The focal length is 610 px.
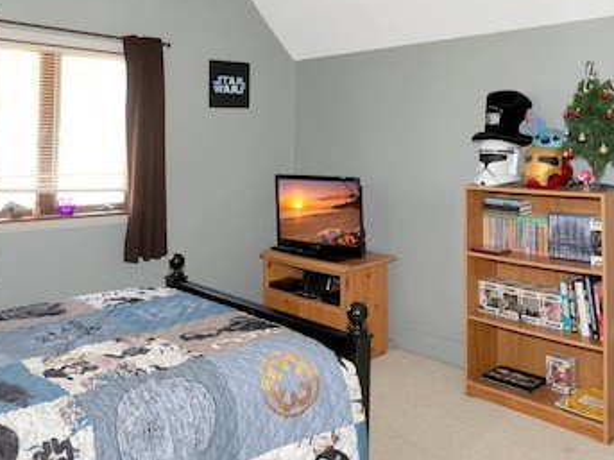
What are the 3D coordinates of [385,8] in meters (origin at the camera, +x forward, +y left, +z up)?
(4.00, -0.54, 1.50)

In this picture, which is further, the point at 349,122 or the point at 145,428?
the point at 349,122

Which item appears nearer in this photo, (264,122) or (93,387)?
(93,387)

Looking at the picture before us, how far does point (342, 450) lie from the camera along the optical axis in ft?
7.52

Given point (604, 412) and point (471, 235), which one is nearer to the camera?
point (604, 412)

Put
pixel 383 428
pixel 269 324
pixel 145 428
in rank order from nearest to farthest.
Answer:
pixel 145 428
pixel 269 324
pixel 383 428

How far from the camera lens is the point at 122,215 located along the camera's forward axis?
4.17m

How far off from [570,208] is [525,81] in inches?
31.7

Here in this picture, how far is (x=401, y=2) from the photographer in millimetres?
3874

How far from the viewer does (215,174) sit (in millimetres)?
4578

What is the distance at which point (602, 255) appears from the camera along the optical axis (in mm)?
2881

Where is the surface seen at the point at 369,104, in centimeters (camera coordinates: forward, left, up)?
(445, -47, 93)

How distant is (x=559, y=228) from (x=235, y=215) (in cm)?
244

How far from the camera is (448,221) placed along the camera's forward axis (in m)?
3.99

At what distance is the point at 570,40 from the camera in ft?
10.6

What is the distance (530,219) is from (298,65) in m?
2.52

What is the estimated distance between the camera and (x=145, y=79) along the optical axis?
4073 mm

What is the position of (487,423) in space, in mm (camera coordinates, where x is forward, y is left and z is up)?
(3172, -945, -998)

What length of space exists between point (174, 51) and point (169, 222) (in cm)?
120

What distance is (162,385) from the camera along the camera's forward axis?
2.03 meters

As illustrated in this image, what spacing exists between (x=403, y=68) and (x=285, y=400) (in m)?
2.76

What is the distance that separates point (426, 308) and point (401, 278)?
287mm

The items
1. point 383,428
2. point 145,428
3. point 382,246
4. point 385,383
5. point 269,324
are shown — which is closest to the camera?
point 145,428
